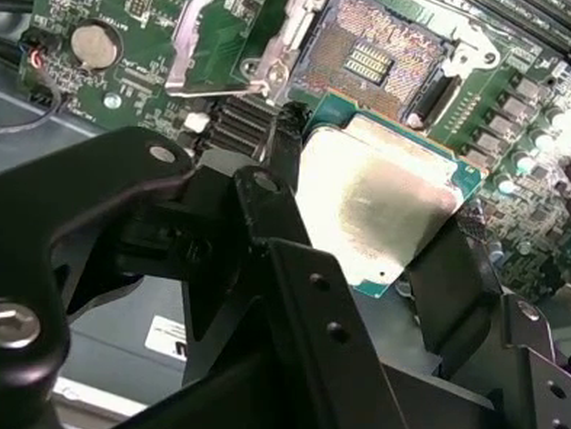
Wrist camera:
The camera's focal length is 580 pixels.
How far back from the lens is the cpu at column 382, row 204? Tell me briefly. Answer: It's roughly 148 millimeters from the lens.
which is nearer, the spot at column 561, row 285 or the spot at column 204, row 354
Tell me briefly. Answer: The spot at column 204, row 354 is in front.
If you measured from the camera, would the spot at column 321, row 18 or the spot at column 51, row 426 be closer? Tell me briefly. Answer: the spot at column 51, row 426
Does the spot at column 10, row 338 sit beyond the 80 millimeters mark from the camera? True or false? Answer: False
